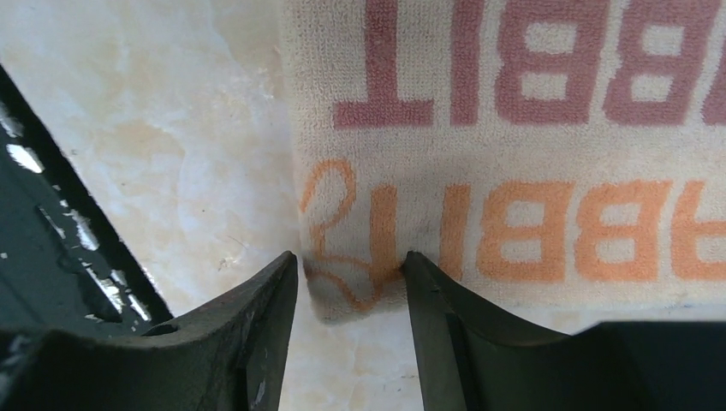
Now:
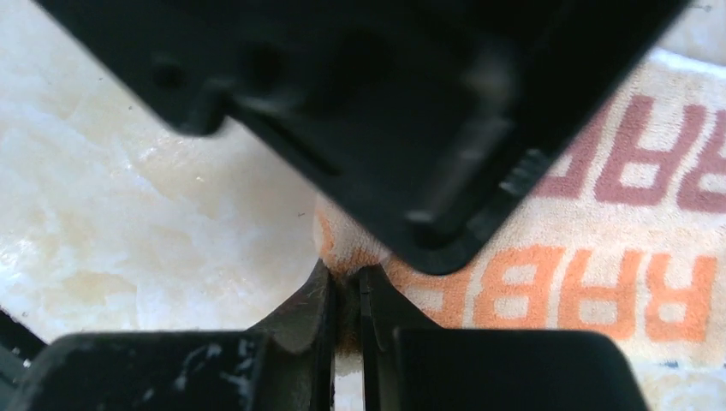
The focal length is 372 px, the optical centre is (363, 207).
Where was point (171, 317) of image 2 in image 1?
[210, 193]
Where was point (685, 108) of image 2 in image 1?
out of view
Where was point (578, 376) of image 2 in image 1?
on the gripper
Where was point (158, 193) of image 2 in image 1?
[232, 57]
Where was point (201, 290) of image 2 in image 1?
[246, 173]
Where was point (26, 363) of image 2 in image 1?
[63, 203]
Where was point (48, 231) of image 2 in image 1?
[117, 70]
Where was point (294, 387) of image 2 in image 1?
on the gripper
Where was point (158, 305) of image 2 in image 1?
[201, 177]
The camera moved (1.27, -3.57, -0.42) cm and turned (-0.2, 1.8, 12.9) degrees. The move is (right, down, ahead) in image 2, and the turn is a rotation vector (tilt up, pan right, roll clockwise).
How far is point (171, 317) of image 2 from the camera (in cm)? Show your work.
Match in image 1: (210, 193)
Lens distortion: small
Corrected for the turn = (210, 193) rotated by (0.2, -1.8, -12.9) degrees = (197, 228)
Shift in y = 228 - 317 = -89 px
Pixels from centre = 228 - 207 = 21 px
Depth = (focal length * move down - pixels from centre * move ahead) / shift = (372 * (-3.57) - 21 * (-0.42)) / (-89) = (-1328.04 - (-8.82)) / (-89) = -1319.22 / (-89) = 14.8 cm
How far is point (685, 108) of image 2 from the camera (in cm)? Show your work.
Match in image 1: out of view, so can't triangulate
Estimated depth: about 14.1 cm
